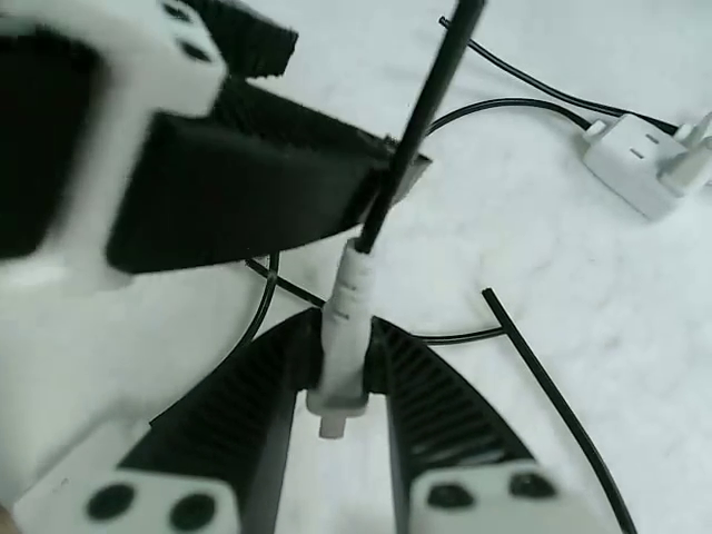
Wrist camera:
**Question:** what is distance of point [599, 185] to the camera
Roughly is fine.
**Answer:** The depth is 10 inches.

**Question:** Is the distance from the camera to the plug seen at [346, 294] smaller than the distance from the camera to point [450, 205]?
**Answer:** Yep

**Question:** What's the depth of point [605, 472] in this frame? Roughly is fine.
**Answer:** I'd say 8 inches.

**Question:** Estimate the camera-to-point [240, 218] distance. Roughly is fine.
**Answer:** Looks like 3 inches.

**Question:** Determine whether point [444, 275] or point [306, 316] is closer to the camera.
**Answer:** It looks like point [306, 316] is nearer.

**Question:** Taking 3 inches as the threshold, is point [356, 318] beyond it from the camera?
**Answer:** Yep

